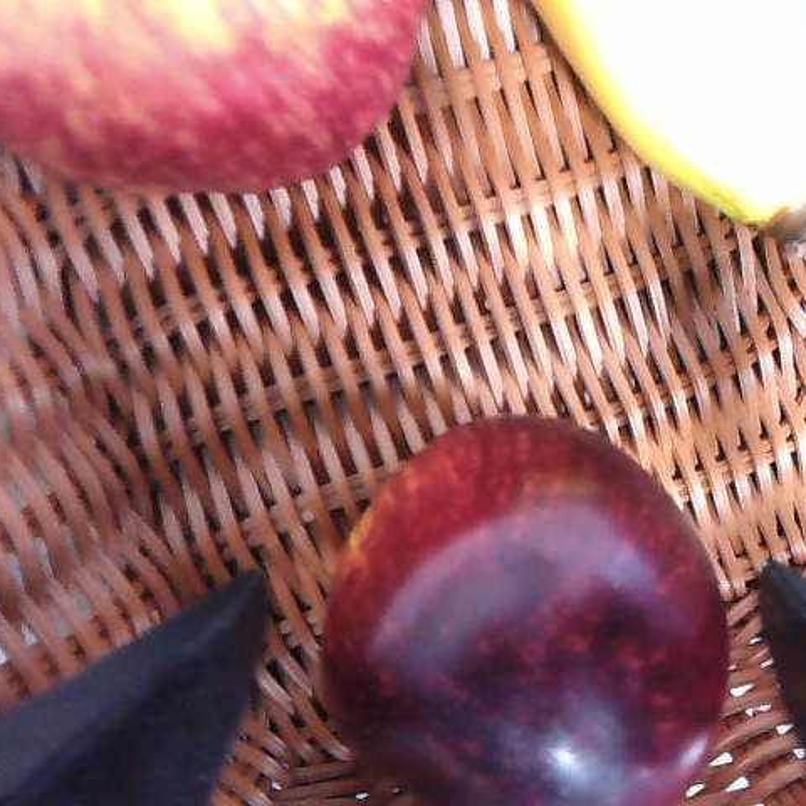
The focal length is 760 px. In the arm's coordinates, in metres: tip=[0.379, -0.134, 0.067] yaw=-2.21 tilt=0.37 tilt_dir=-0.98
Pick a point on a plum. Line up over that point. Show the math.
Plum: at (528, 613)
Where the gripper would land: (522, 587)
Offset right in the picture ≈ -0.004 m
Offset up in the picture ≈ 0.003 m
Picture right, in the arm's axes = (cos(yaw), sin(yaw)) = (cos(-2.21), sin(-2.21)) = (-0.597, -0.803)
Picture up, in the arm's axes = (-sin(yaw), cos(yaw)) = (0.803, -0.597)
Move = offset right × picture right + offset up × picture up = -0.004 × (-0.597, -0.803) + 0.003 × (0.803, -0.597) = (0.005, 0.001) m
Target = tip + move = (0.379, -0.134) + (0.005, 0.001) = (0.384, -0.133) m
Length of the move = √(0.005² + 0.001²) = 0.005 m
Lined up before the move (within 0.02 m)? 0.005 < 0.02, so yes
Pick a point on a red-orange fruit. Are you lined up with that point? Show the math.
Red-orange fruit: at (175, 84)
Where the gripper would land: (522, 587)
Offset right in the picture ≈ -0.043 m
Offset up in the picture ≈ 0.066 m
Picture right, in the arm's axes = (cos(yaw), sin(yaw)) = (cos(-2.21), sin(-2.21)) = (-0.597, -0.803)
Picture up, in the arm's axes = (-sin(yaw), cos(yaw)) = (0.803, -0.597)
Move = offset right × picture right + offset up × picture up = -0.043 × (-0.597, -0.803) + 0.066 × (0.803, -0.597) = (0.079, -0.005) m
Target = tip + move = (0.379, -0.134) + (0.079, -0.005) = (0.458, -0.139) m
Length of the move = √(0.079² + (-0.005)²) = 0.079 m
Lined up (within 0.02 m)? 0.079 ≥ 0.02, so no
